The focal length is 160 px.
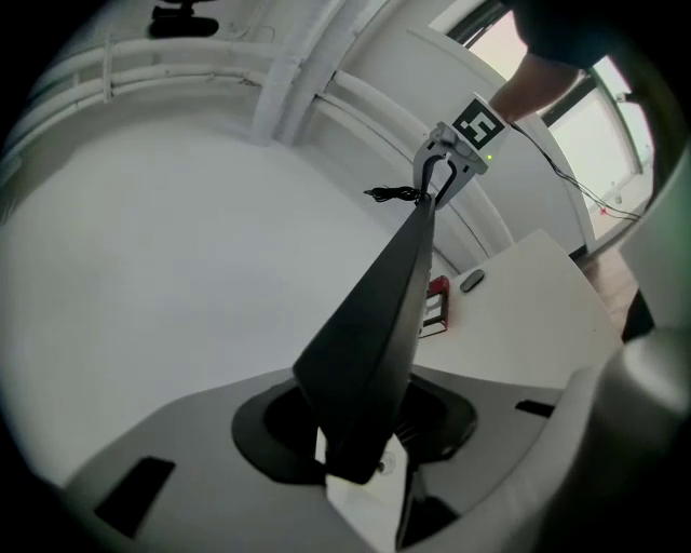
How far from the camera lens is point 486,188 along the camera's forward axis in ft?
2.021

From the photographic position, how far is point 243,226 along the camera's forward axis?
1.543 ft

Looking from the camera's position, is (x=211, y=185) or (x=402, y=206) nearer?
(x=211, y=185)

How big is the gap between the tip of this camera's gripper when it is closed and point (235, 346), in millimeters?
365

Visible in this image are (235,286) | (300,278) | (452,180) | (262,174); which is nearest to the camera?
(452,180)

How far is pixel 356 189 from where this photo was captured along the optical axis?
3.174 ft

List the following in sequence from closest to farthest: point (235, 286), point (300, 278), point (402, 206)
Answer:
1. point (235, 286)
2. point (300, 278)
3. point (402, 206)

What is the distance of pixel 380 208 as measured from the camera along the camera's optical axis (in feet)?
3.313

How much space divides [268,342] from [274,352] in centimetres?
2.9

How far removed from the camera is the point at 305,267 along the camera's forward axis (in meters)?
0.528

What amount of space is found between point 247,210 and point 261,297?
0.334m

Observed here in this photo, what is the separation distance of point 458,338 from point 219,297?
2.211 ft

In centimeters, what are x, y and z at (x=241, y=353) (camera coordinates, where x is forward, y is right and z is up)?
(32.6, -25.2, -17.6)

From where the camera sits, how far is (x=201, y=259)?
1.174 feet

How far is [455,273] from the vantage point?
115.6 centimetres

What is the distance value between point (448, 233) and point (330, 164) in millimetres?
936

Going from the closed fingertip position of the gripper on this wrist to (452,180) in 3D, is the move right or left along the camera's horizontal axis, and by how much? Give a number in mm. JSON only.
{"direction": "right", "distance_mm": 166}

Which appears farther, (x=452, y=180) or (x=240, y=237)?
(x=240, y=237)

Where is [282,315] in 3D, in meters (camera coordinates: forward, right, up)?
(0.422, -0.179, -0.100)

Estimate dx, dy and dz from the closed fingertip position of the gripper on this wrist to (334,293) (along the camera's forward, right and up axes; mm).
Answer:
(433, -54, 6)

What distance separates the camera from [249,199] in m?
0.527

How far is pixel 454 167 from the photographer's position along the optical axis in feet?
0.675

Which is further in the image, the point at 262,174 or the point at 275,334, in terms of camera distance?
the point at 262,174

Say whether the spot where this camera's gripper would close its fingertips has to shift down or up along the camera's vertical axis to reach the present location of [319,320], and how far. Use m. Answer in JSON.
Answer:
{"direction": "down", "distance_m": 0.069}

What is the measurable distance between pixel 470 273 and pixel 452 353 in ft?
1.130

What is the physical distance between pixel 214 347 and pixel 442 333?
656 millimetres

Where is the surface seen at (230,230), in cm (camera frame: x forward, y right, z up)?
(43.9, -37.0, 15.4)
